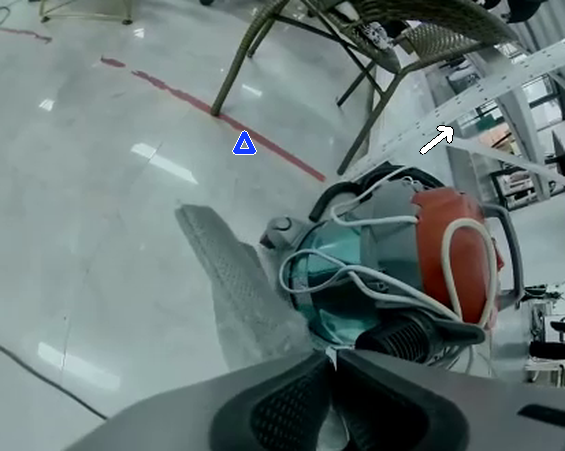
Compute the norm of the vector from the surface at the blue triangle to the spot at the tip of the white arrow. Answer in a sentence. The spot at the tip of the white arrow lies at a distance from the surface at the blue triangle of about 136.7 centimetres.
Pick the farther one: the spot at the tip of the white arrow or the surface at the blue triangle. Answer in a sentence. Of the two, the spot at the tip of the white arrow and the surface at the blue triangle, the farther is the spot at the tip of the white arrow.
